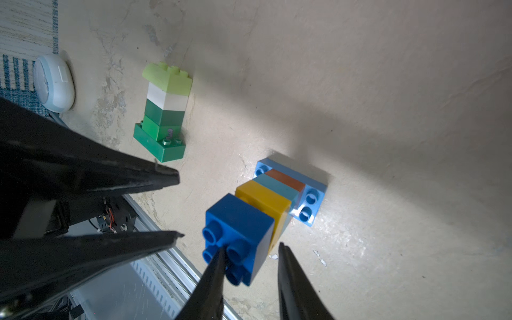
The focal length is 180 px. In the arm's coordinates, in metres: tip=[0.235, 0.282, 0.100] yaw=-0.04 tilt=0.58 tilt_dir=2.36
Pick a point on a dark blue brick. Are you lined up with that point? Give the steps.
Dark blue brick: at (238, 221)
Where the gripper would land: (254, 261)
Offset right in the picture ~ -0.005 m
Offset up in the picture ~ 0.023 m
Picture right, in the arm's axes = (cos(yaw), sin(yaw)) = (cos(-0.04), sin(-0.04)) = (0.999, -0.040)
Picture up, in the arm's axes = (-sin(yaw), cos(yaw)) = (0.040, 0.999)
Move = offset right * picture right + offset up * picture up = -0.005 * (0.999, -0.040) + 0.023 * (0.040, 0.999) = (-0.004, 0.023) m
Target = tip + move = (0.235, 0.282) + (-0.004, 0.023) = (0.231, 0.305) m
Length of the move = sqrt((-0.004)**2 + 0.023**2) = 0.023 m
Lined up (within 0.02 m)? 0.023 >= 0.02, so no
